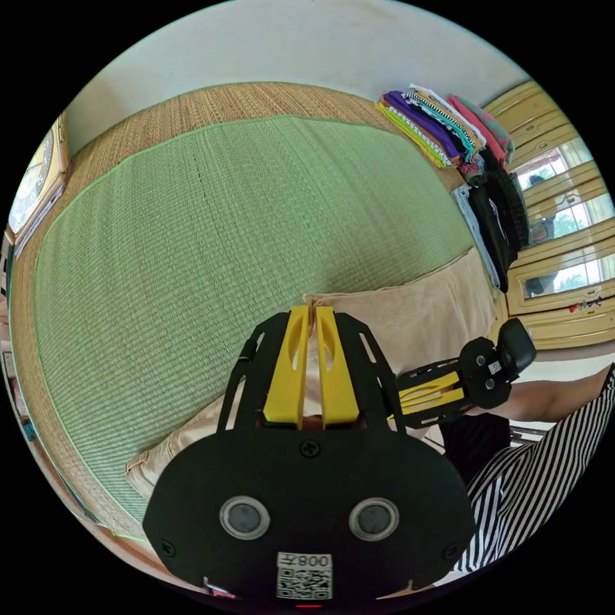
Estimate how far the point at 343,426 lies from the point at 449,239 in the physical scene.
0.613m

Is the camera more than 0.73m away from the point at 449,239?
no

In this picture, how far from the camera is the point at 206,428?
0.161m

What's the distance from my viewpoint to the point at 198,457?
0.041m

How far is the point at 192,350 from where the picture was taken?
0.167m

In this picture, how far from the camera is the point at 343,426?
0.062m

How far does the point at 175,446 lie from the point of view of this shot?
0.143m

